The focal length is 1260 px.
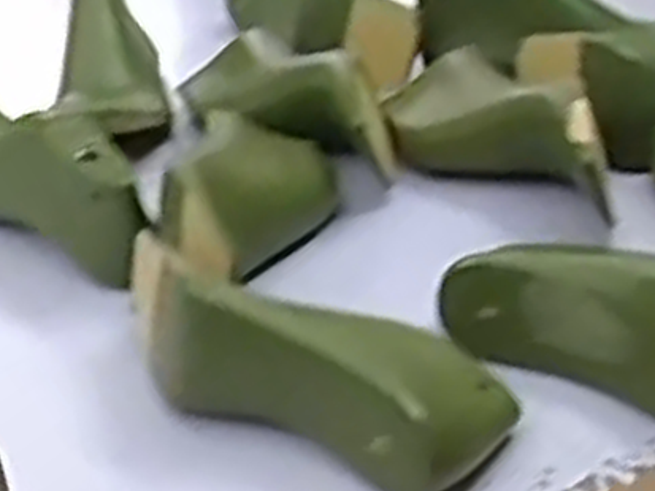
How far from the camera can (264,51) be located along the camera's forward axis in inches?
35.51

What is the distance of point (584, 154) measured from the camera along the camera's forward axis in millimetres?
674

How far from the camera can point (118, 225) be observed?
0.696 metres

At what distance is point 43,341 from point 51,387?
39 mm

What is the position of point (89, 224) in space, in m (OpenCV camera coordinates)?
(-0.128, -0.011, 0.703)

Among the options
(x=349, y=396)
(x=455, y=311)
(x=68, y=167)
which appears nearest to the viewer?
(x=349, y=396)

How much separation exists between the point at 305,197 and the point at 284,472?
21.0 centimetres

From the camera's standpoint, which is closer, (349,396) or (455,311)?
(349,396)

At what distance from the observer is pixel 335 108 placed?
0.773m

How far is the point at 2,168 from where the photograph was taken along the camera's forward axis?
29.15 inches

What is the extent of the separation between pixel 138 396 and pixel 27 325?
0.107 m

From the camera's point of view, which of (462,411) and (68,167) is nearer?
(462,411)

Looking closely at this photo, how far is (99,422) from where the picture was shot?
62.7 centimetres

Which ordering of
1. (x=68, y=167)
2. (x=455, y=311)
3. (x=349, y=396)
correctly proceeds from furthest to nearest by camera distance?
(x=68, y=167), (x=455, y=311), (x=349, y=396)

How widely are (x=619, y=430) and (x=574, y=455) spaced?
2.6cm

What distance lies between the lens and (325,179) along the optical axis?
0.757 m

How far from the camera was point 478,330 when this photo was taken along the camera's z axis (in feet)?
2.036

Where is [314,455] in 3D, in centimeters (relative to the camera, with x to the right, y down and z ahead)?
(-0.5, 9.6, 57.5)

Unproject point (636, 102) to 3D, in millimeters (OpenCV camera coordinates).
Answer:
(190, -88, 766)

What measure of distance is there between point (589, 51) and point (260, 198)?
0.224 metres

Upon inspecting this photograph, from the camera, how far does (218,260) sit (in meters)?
0.616

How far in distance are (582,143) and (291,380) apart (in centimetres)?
22.1
